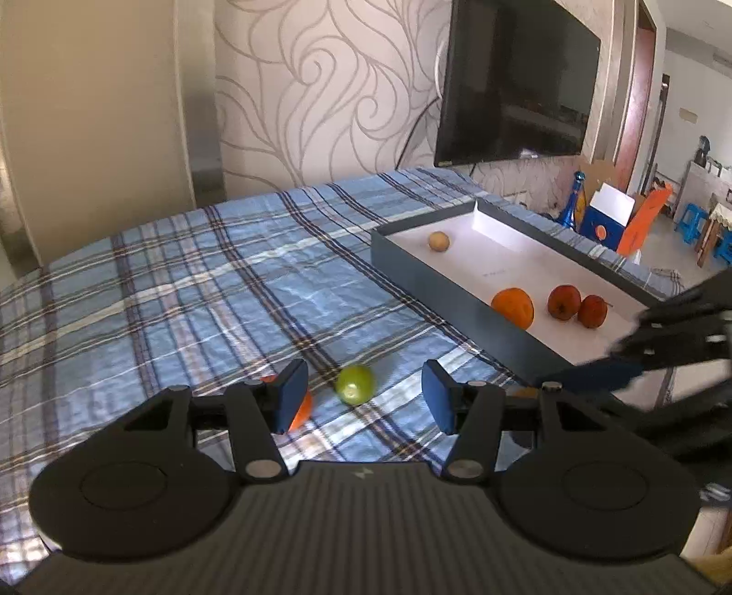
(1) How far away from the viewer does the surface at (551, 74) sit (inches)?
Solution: I'd say 30.6 in.
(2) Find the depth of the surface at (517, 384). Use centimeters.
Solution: Looks like 23.5 cm.
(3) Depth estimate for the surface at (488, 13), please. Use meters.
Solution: That's 0.540 m.
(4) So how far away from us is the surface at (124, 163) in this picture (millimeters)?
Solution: Roughly 378 mm from the viewpoint.
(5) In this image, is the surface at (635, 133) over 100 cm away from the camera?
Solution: Yes.
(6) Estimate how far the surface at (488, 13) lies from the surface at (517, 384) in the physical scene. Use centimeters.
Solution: Around 76.2 cm.
